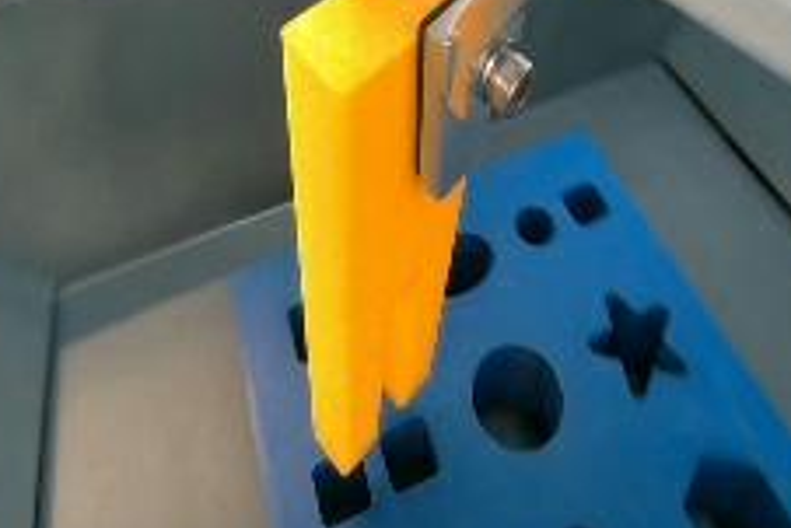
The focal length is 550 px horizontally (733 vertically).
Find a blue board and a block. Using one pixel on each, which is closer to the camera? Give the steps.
Blue board: pixel (586, 477), depth ~ 24.0 cm
Block: pixel (376, 246), depth ~ 15.2 cm
Depths: 15.2 < 24.0
Answer: block
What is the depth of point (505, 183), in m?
0.33
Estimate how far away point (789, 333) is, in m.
0.32
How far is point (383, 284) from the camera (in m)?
0.17
